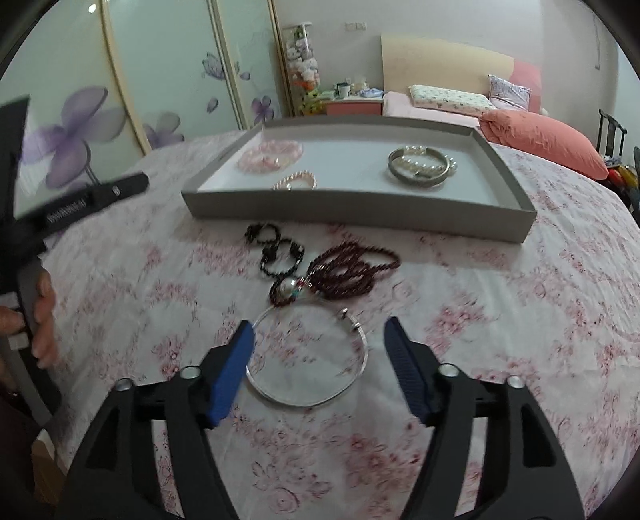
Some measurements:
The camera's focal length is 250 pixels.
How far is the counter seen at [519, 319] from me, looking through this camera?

0.120 meters.

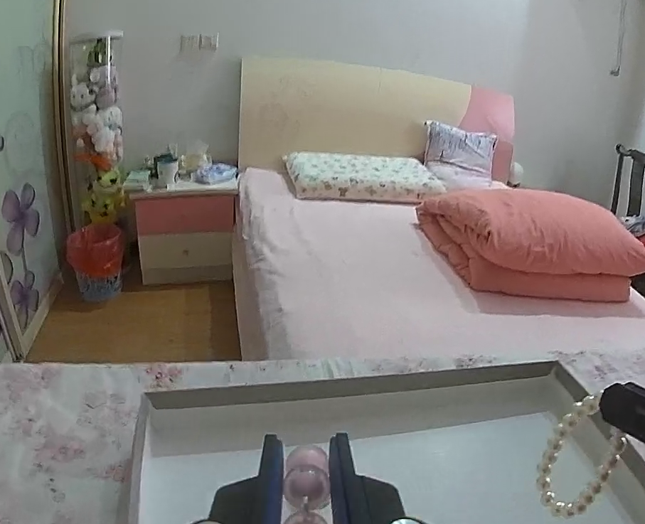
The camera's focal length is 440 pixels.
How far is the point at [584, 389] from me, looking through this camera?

0.293 meters.

